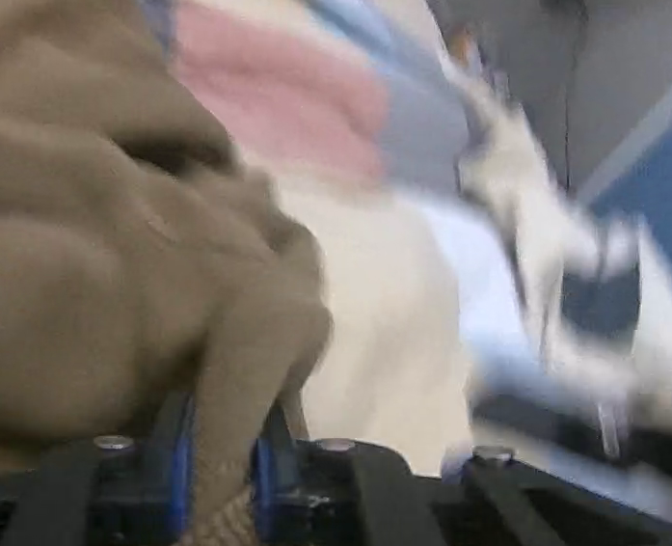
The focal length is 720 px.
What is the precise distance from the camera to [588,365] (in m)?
0.662

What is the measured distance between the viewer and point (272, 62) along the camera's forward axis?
58.3 cm

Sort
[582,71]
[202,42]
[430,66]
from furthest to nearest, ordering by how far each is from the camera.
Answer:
[582,71] → [430,66] → [202,42]

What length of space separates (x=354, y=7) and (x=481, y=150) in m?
0.217

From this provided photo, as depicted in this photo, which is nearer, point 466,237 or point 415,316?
point 415,316

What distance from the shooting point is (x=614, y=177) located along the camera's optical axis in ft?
4.855

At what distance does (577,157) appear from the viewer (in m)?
1.522

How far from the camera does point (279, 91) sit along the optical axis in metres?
0.582

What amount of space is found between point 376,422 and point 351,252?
0.146 m

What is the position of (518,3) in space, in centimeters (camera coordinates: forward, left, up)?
(154.8, -43.5, 61.0)

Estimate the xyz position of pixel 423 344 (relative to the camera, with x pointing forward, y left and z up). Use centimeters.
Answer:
(45.2, -5.6, -4.5)

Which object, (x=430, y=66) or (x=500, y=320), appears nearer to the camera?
(x=500, y=320)

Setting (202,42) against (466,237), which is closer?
(202,42)

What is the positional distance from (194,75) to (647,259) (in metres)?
0.487

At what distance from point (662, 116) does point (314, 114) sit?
3.617 feet

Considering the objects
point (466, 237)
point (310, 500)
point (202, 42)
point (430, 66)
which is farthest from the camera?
point (430, 66)

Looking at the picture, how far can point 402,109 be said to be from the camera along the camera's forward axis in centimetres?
69.0

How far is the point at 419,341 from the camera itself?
0.451 meters

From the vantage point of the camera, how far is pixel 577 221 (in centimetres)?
72.9

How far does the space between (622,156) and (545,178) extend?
76.9 cm

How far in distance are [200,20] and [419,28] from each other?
20.04 inches

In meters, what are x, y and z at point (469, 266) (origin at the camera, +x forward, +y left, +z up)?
(0.617, -0.115, 0.005)

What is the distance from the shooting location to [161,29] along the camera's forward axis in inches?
20.09
